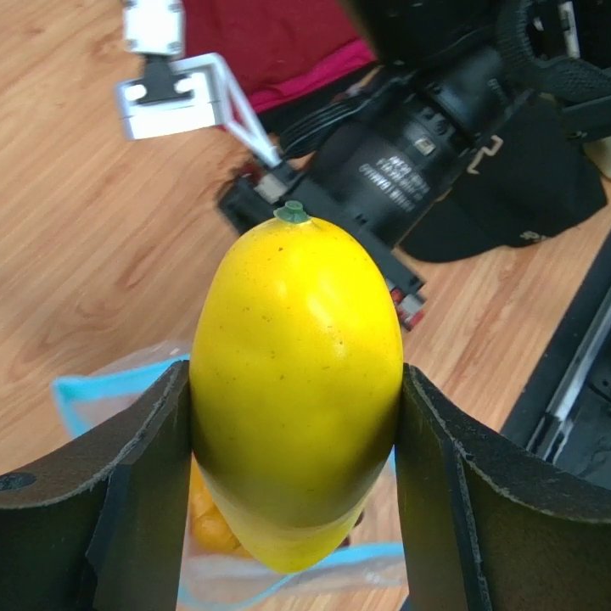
From the image, the width of the smooth yellow fruit @ (295, 366) is estimated at 4.9 centimetres.
